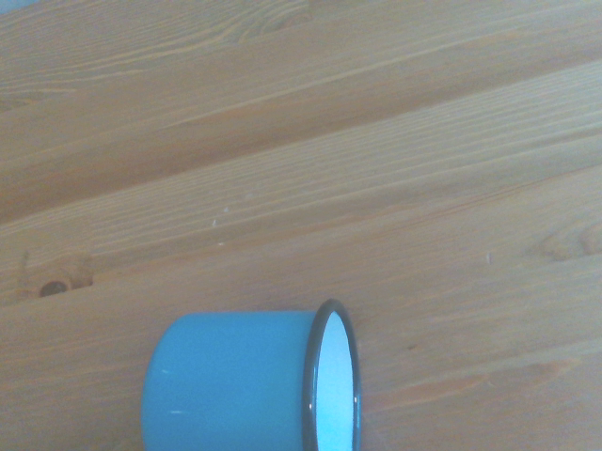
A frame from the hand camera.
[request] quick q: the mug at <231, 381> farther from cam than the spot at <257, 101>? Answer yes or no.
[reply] No.
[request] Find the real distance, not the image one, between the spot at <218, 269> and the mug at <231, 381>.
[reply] Just about 10.8 centimetres.
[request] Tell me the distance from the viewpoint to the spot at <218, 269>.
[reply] The spot at <218, 269> sits about 33.7 centimetres away.
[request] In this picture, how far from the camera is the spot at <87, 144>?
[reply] Maybe 38.1 centimetres.
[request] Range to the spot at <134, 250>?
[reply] About 35.2 centimetres.
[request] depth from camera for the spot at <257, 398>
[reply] The depth is 23.2 centimetres.
